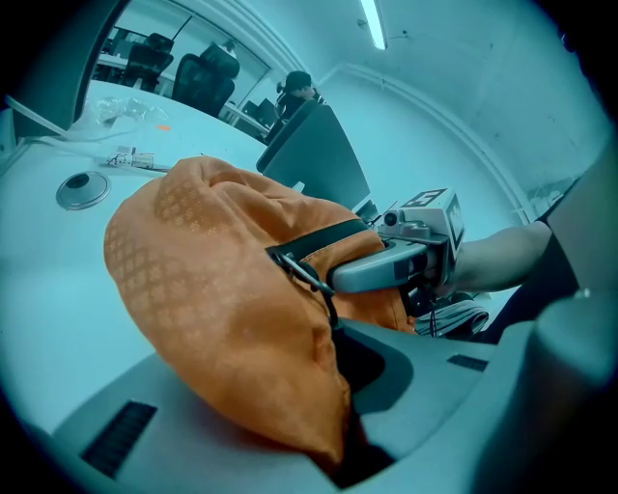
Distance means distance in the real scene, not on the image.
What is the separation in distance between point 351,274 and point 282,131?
36.6 centimetres

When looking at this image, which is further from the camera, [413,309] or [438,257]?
[413,309]

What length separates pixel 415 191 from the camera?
1.828 metres

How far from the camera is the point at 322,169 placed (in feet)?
1.468

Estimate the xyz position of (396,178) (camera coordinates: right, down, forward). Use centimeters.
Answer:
(135.4, -104.9, 193.8)

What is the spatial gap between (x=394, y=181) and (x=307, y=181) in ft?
7.054

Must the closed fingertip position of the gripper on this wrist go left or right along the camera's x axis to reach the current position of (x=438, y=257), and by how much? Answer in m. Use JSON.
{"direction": "right", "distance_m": 0.136}

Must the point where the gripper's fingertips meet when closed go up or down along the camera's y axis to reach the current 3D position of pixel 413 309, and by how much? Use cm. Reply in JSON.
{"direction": "down", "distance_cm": 2.7}

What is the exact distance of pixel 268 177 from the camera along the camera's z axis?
353 mm

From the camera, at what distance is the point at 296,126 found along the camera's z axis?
10.94 inches

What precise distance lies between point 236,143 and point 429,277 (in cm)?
66.8

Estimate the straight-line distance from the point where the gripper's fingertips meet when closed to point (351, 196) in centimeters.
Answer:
78.3

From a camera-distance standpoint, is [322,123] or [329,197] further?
[329,197]

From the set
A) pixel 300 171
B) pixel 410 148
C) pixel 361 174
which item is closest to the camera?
pixel 300 171

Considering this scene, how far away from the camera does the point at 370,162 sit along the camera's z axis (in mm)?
2085

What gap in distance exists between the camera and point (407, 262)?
0.122 metres

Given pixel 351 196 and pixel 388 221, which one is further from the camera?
pixel 351 196

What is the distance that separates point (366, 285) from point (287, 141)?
346 millimetres

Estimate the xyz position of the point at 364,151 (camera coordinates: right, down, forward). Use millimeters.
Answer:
(932, -1586, 2099)

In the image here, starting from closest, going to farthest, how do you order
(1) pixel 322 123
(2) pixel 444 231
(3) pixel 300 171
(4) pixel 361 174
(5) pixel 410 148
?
1. (2) pixel 444 231
2. (1) pixel 322 123
3. (3) pixel 300 171
4. (4) pixel 361 174
5. (5) pixel 410 148

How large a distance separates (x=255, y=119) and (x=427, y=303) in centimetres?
370.5

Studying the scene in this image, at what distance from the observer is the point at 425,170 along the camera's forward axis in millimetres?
1706

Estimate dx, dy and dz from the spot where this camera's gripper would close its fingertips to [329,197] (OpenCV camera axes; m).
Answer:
(0.088, -0.280, 0.533)

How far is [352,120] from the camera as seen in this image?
2.080 m

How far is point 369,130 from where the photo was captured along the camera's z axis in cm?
199.5

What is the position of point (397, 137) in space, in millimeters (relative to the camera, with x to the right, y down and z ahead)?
(1428, -1764, 1808)

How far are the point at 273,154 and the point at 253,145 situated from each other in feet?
1.545
